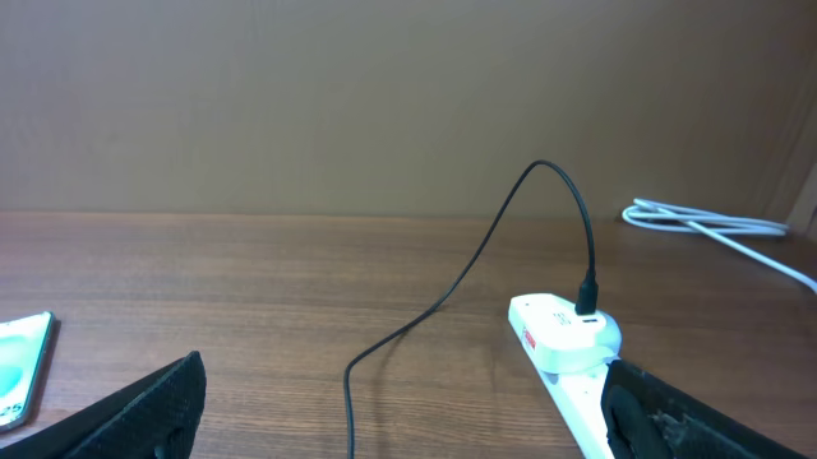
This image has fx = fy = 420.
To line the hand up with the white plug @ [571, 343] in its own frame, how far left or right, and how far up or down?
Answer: 12.1 cm to the right; 13.2 cm down
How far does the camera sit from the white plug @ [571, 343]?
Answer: 30.3 cm
